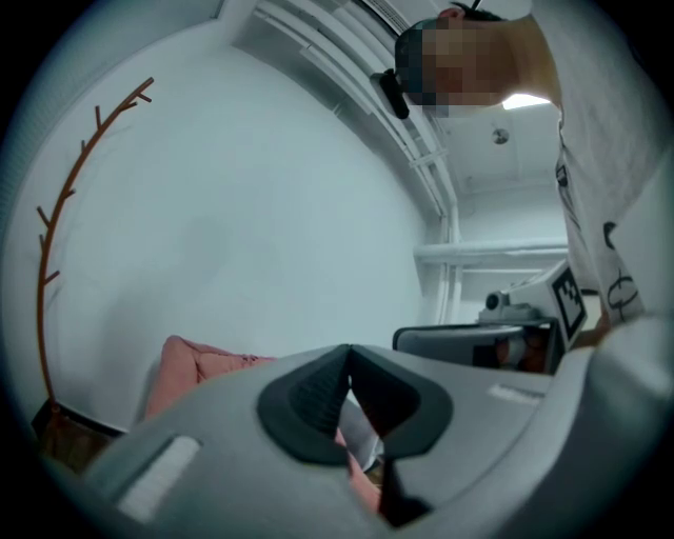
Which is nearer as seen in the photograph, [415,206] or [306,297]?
[306,297]

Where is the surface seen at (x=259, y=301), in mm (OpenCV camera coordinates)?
(-408, 164, 736)

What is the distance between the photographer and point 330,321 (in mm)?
1035

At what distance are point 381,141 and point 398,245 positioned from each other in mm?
1176

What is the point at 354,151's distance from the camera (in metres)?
1.17

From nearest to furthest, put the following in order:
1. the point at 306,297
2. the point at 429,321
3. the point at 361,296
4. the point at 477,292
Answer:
the point at 306,297
the point at 361,296
the point at 477,292
the point at 429,321

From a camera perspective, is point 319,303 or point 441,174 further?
point 441,174

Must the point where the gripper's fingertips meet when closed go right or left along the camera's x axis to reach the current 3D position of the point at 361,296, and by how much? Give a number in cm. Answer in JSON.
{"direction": "right", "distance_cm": 15.6}

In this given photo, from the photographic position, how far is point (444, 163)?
4.370 feet

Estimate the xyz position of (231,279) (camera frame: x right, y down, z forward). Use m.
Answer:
(-0.507, 0.048, 0.647)

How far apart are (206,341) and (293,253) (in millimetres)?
620

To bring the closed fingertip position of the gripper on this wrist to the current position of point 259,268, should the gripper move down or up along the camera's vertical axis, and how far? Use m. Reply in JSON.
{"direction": "up", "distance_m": 0.054}

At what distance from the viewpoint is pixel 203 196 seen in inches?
21.32

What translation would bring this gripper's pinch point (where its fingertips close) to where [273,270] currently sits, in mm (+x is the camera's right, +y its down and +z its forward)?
(-359, -48, 676)

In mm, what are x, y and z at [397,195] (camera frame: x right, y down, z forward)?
(623, -816, 1605)

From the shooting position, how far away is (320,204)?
971 millimetres

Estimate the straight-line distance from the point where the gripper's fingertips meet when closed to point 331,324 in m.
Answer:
0.99

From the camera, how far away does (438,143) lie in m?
1.21

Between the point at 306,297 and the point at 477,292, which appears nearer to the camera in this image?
the point at 306,297

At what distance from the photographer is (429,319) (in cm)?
192.7

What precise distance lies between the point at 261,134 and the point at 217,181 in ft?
1.29

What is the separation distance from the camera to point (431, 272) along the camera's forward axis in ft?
6.92

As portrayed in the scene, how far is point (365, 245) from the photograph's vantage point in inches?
49.55

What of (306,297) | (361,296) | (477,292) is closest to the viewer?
(306,297)

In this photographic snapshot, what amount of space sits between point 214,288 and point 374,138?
6.122 ft

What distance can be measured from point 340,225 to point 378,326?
0.96 meters

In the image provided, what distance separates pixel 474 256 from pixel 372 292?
4.084 feet
